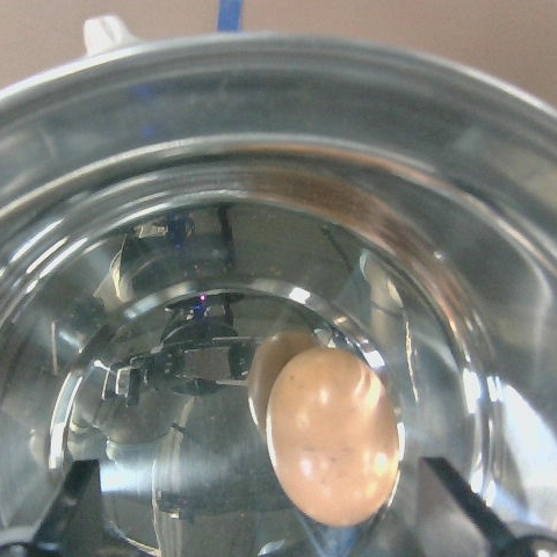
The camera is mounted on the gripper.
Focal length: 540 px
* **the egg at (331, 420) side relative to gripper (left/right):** right
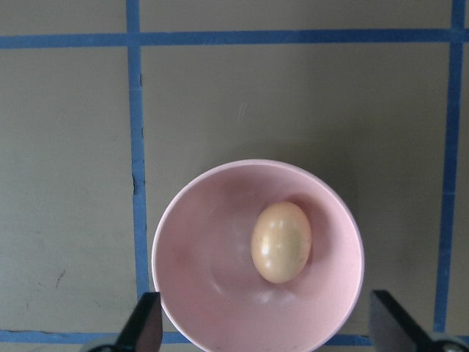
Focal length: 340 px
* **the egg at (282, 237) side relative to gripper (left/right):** right
